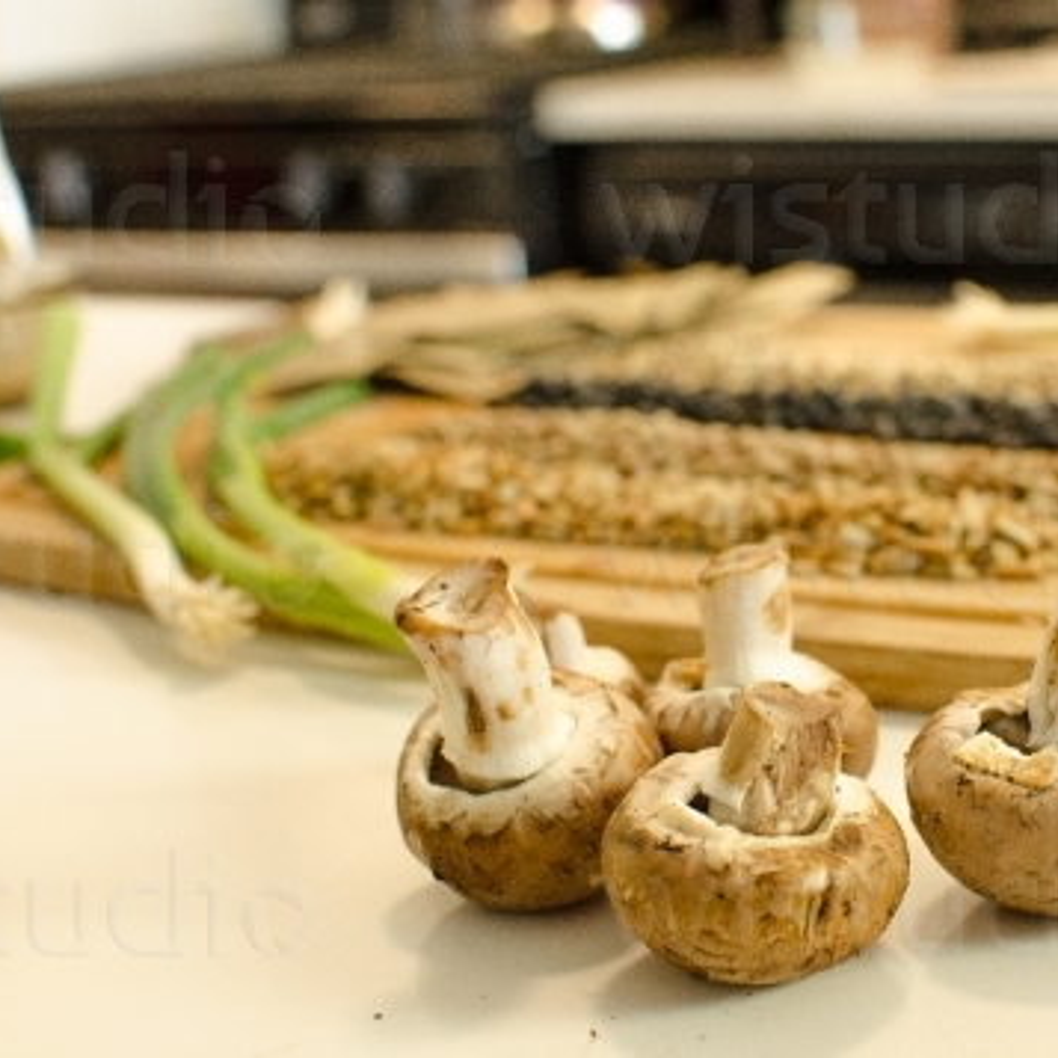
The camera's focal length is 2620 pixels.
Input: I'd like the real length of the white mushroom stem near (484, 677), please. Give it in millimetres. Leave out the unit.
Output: 33
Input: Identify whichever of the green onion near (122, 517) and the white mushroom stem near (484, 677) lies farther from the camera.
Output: green onion
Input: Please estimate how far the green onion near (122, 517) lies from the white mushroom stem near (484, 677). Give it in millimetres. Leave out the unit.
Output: 138
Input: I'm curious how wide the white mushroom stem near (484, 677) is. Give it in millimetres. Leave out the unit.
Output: 18
